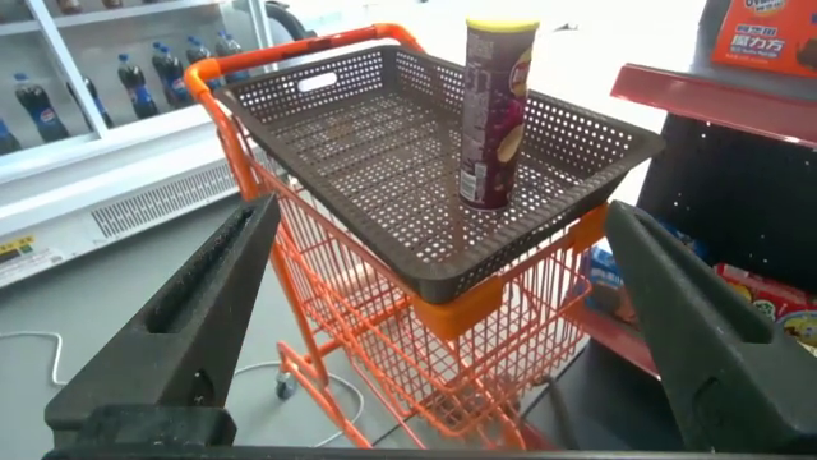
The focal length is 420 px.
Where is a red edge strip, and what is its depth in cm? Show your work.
Pixel: (775, 116)
Edge pixels: (713, 122), (722, 85)
Apparent size = √((722 − 713)² + (122 − 85)²) = 38 px
Real size ≈ 3.8 cm
Distance from the camera = focal length × real size / apparent size = 420 × 3.8 / 38 = 42.0 cm
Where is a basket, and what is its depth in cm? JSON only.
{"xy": [375, 128], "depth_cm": 66.9}
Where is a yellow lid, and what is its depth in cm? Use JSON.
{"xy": [524, 27], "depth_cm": 35.2}
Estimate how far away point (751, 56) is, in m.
0.458
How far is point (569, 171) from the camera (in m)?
0.544
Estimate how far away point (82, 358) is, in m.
1.280
